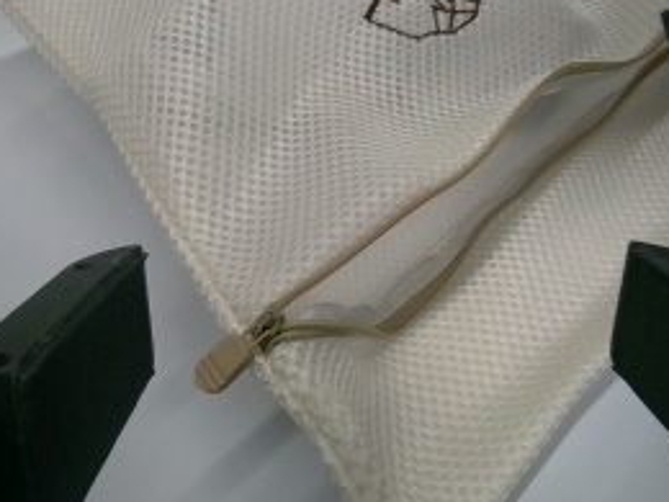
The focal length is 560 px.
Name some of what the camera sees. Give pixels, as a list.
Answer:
- mesh bag (320, 124)

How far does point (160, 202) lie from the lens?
6.95 inches

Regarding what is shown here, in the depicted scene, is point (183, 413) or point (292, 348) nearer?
point (292, 348)

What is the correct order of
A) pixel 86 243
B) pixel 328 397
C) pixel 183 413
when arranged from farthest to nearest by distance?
pixel 86 243
pixel 183 413
pixel 328 397

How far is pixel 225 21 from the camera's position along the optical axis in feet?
0.645

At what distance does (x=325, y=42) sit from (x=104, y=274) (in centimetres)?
15.3

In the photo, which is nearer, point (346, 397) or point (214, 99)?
point (346, 397)

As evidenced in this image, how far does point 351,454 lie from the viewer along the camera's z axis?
0.444ft

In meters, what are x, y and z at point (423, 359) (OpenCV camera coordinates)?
(0.029, 0.035, 0.183)

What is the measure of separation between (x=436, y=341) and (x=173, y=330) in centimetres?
9.0

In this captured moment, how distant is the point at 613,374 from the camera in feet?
0.579

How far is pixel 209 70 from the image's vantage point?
0.189m

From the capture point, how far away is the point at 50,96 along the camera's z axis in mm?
290

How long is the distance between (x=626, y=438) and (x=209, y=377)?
0.121 meters

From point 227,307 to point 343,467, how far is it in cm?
5.2

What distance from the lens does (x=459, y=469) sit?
15.8cm

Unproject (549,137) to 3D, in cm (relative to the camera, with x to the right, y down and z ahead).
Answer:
(8.9, -4.7, 23.3)

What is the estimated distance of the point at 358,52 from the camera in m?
0.211
